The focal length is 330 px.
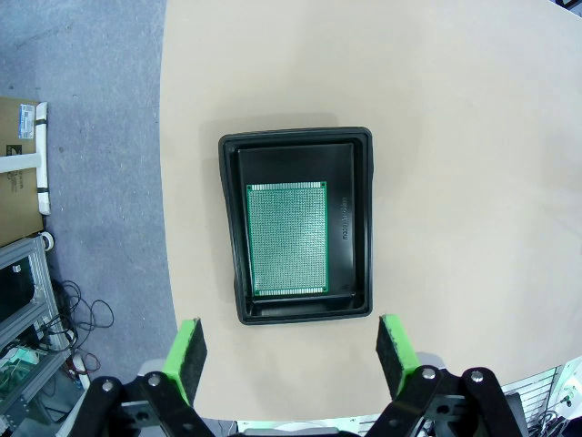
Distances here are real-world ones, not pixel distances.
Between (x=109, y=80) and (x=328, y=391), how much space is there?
1.28m

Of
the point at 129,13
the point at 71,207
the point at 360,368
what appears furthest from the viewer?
the point at 71,207

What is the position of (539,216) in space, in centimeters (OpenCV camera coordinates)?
(32.5, -0.8, 34.3)

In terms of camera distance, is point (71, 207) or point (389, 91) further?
point (71, 207)

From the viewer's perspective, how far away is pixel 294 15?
283 mm

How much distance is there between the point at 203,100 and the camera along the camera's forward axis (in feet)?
0.98

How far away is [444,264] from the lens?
35.0 cm

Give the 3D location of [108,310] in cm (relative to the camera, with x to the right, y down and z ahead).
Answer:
(-83.2, 40.0, 128.8)

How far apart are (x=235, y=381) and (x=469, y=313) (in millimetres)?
311

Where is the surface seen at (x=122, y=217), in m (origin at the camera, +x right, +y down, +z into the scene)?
(-0.679, -0.022, 1.190)

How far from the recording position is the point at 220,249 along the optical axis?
1.096 feet

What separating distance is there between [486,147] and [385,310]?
0.727ft

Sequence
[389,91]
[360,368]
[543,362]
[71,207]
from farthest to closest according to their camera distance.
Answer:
[71,207], [543,362], [360,368], [389,91]

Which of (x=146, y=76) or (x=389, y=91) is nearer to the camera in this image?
(x=389, y=91)

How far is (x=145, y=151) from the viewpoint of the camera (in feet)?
3.72

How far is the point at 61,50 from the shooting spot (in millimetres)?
1012

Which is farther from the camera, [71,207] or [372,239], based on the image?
[71,207]

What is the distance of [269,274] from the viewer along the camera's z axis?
1.114 feet

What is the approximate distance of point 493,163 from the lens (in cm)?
32.5

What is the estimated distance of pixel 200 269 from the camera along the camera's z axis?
1.110ft

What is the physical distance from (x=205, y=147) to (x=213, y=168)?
2.2 centimetres

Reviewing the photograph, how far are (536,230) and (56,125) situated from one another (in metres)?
1.57

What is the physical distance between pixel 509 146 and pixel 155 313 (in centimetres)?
137.8
